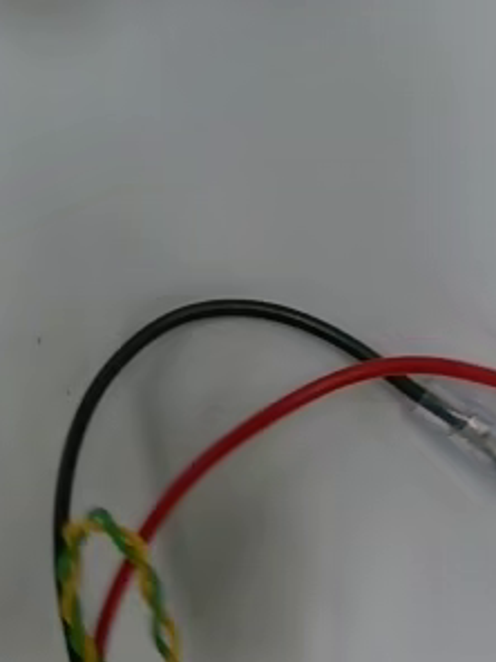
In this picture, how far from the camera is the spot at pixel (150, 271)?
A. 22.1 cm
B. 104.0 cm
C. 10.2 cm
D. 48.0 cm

C

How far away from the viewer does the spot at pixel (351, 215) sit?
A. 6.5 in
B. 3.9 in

B

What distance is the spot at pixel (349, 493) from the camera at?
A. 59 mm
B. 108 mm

B

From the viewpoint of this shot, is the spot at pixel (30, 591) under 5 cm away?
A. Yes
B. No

B

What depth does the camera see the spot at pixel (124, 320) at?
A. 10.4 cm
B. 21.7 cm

A

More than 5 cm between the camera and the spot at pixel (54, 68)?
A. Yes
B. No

A

